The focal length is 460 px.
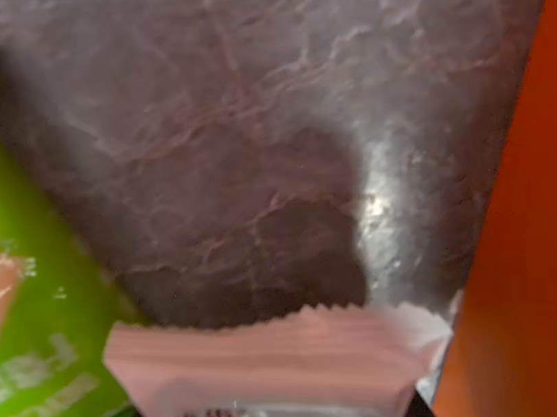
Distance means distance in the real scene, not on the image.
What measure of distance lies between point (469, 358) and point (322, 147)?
0.181 ft

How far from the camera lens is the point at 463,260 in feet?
0.34

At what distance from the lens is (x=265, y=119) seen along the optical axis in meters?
0.09

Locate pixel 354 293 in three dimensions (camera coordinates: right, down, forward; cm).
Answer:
(1.7, 1.7, 10.6)

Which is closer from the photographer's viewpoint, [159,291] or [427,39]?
[427,39]

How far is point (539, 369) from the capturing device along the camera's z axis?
8.1 cm

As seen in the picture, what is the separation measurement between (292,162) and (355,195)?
0.01 metres

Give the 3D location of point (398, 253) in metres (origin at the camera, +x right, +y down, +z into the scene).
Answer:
(0.026, 0.008, 0.102)

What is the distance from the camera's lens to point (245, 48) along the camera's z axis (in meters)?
0.08

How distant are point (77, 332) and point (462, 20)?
0.09m

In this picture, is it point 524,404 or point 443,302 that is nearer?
point 524,404

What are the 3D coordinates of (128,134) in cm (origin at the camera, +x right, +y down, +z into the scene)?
(-2.8, -1.3, 8.5)

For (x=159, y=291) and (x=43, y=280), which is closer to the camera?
(x=43, y=280)

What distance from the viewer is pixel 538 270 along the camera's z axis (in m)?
0.08

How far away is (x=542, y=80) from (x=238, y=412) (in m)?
0.07

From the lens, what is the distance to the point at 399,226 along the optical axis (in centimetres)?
9.8

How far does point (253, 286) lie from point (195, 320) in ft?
0.05

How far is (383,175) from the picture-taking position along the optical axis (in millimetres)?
92

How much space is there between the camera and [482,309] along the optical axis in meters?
0.10

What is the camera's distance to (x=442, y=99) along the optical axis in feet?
0.28
